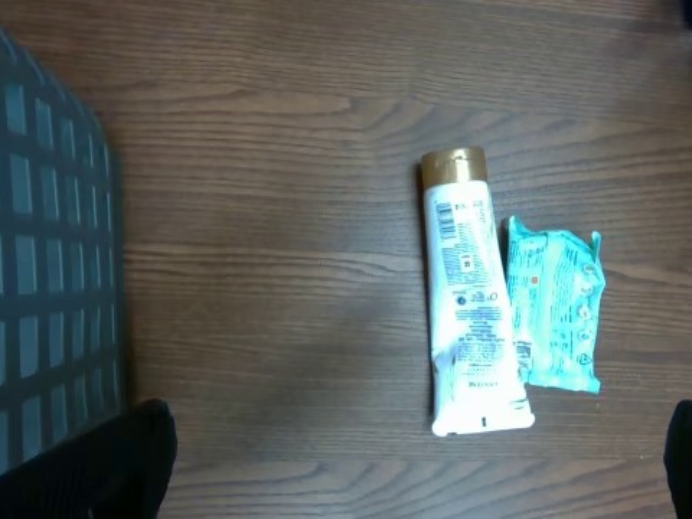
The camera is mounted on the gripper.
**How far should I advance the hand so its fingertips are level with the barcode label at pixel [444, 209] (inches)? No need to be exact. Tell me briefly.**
Still 10 inches.

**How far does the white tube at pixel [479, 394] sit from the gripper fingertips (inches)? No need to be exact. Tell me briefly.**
Looks like 10 inches.

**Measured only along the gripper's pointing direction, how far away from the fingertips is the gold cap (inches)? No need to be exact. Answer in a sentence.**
The gold cap is 10 inches ahead.

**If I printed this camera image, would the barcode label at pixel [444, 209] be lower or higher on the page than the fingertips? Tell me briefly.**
The barcode label at pixel [444, 209] is higher in the camera image.

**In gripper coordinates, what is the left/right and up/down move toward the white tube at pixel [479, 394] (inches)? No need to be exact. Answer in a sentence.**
Go 2 inches right and 6 inches down.

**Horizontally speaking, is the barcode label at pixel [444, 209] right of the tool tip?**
yes

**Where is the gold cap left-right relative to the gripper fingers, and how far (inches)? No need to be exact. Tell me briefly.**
1 inch right, more or less.

